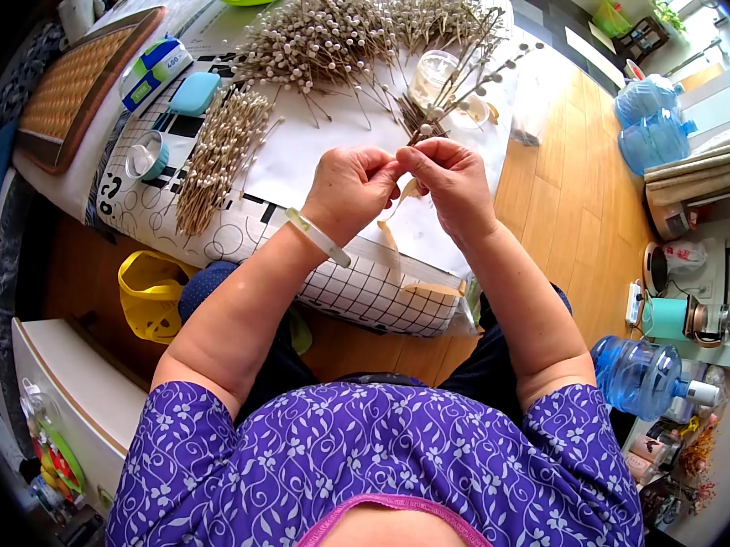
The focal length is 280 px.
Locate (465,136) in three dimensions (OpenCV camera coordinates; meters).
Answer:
(0.150, -0.207, 0.368)

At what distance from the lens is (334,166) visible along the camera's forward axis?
22.4 centimetres

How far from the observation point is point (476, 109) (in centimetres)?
36.7

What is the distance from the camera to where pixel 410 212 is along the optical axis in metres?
0.356

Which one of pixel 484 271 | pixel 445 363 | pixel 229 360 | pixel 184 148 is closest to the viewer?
pixel 229 360

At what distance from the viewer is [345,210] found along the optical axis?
229 millimetres

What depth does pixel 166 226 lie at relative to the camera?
1.085 feet

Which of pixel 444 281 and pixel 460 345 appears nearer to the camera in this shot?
pixel 444 281

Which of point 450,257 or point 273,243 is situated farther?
point 450,257

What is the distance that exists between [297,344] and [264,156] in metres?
0.528

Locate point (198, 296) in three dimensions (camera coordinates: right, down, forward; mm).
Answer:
(-188, 26, 275)

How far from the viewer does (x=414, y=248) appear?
0.356 m

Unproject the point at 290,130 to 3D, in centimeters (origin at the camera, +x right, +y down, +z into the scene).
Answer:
(-10.7, -19.9, 34.7)

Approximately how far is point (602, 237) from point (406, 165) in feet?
3.528

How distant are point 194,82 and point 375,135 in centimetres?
33.2

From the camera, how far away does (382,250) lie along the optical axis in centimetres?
35.0

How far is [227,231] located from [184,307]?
115 mm

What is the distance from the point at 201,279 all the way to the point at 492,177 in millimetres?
422

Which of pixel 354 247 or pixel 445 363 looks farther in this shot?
pixel 445 363

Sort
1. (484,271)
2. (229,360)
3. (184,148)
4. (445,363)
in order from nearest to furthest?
(229,360) < (484,271) < (184,148) < (445,363)

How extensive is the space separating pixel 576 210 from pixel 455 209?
3.001ft

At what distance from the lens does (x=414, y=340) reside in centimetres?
76.1

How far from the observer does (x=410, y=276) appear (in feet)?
1.165
